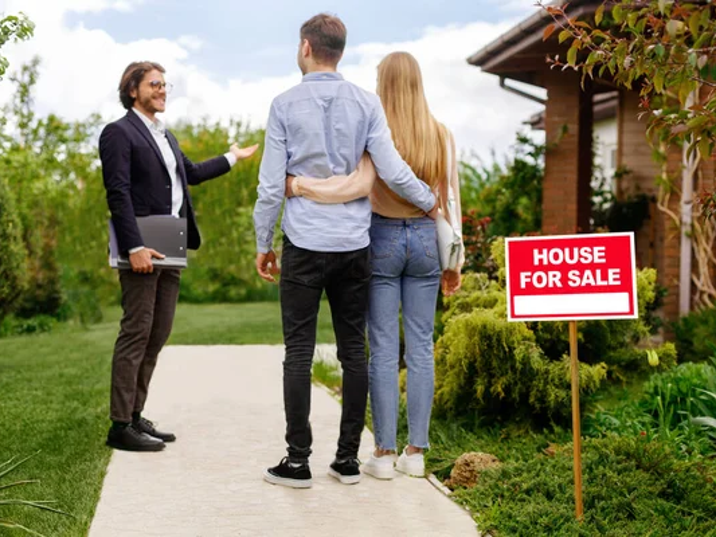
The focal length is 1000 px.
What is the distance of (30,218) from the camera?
15571 millimetres

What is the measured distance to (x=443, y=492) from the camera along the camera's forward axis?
4861 mm

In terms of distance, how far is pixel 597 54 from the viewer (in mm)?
3430

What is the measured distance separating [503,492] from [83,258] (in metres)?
18.3

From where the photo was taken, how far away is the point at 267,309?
18718mm

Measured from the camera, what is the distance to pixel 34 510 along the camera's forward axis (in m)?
4.49

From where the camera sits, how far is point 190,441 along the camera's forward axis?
5.98 m

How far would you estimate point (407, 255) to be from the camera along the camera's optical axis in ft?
16.2

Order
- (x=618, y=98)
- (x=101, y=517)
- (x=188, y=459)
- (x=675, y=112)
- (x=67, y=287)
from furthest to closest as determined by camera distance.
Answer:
1. (x=67, y=287)
2. (x=618, y=98)
3. (x=188, y=459)
4. (x=101, y=517)
5. (x=675, y=112)

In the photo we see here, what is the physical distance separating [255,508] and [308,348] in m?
0.77

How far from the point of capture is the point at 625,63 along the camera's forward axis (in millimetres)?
3261

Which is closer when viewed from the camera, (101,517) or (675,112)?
(675,112)

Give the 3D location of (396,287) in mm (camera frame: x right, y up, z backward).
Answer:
(195, -97, -5009)

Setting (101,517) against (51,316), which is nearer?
(101,517)

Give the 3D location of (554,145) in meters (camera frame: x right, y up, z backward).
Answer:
(2.14, 1.34, -10.94)

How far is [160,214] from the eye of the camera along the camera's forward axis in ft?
18.6

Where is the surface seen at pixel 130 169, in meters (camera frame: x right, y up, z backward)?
(-1.25, 0.55, -5.57)

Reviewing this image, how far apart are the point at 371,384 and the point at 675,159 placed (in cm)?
614

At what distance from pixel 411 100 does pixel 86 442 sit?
282 cm

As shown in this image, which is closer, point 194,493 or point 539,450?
point 194,493

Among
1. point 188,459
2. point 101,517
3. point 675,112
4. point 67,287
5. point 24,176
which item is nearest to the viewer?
point 675,112

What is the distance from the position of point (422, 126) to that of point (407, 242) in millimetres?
588

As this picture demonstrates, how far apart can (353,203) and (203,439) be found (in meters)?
2.06
